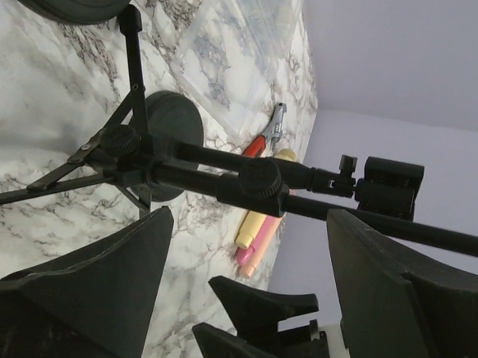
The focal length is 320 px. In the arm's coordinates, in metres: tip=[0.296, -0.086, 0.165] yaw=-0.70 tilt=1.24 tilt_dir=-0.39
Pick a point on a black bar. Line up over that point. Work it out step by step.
Black bar: pixel (328, 190)
Spot straight below the gripper: (51, 167)
Gap right in the image ≈ 0.115 m
Gap up in the image ≈ -0.059 m
Image right, in the arm's axes = (cos(yaw), sin(yaw)) = (cos(-0.70), sin(-0.70)) = (0.765, -0.644)
Image up, in the arm's axes = (-sin(yaw), cos(yaw)) = (0.644, 0.765)
Move = gap right × image right + gap up × image up = 0.115 × (0.765, -0.644) + (-0.059) × (0.644, 0.765) = (0.050, -0.119) m
Goal = tip + move = (0.296, -0.086) + (0.050, -0.119) = (0.346, -0.205) m
Length of the move = √(0.050² + (-0.119)²) = 0.129 m
Lined up before moving (within 0.02 m)? 0.129 ≥ 0.02, so no
